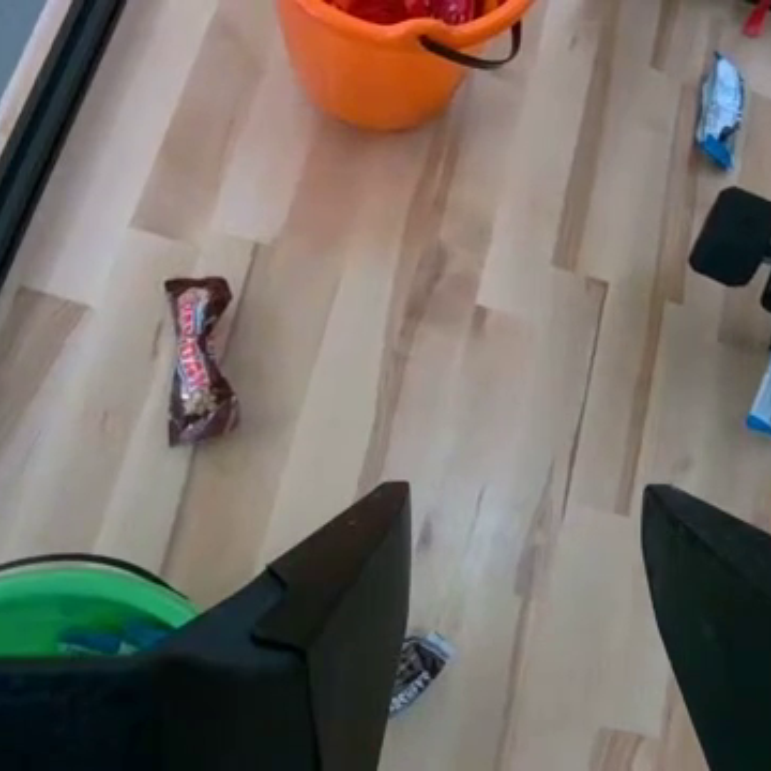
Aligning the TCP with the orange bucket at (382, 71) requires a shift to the left.
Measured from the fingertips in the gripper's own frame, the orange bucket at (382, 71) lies 58 mm left, 91 mm up and 321 mm forward.
